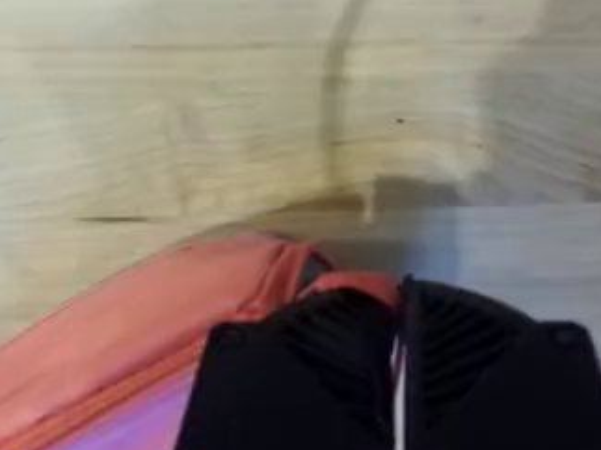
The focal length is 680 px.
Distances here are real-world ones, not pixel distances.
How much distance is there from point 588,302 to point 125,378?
0.538ft

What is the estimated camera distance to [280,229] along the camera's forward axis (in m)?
0.269

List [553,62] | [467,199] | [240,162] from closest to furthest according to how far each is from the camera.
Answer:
1. [553,62]
2. [467,199]
3. [240,162]

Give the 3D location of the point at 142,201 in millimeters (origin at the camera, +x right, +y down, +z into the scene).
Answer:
(-62, -9, 283)

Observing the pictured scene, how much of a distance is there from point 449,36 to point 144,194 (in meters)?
0.134

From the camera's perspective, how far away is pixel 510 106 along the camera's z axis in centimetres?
23.0

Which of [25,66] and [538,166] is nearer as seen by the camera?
[538,166]

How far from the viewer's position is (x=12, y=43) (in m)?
0.280

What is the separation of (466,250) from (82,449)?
14.9 cm

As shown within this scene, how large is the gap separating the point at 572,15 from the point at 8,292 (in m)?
0.255

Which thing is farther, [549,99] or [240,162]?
[240,162]

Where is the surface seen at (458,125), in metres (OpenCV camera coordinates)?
(0.056, -0.036, 0.238)

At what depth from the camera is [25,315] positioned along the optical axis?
12.41 inches

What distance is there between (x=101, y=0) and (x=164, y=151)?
5.9 cm

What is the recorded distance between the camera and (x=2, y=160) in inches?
11.65

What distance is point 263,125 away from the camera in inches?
10.20

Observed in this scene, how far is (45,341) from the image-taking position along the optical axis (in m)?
0.259

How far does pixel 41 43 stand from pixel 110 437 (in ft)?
0.492

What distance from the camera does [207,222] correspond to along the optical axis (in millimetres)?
277

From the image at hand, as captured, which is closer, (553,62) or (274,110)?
(553,62)

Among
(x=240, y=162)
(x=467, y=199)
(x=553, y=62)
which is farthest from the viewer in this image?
(x=240, y=162)

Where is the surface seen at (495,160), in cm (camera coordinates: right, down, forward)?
(7.0, -2.3, 23.7)

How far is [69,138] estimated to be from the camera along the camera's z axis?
284 millimetres
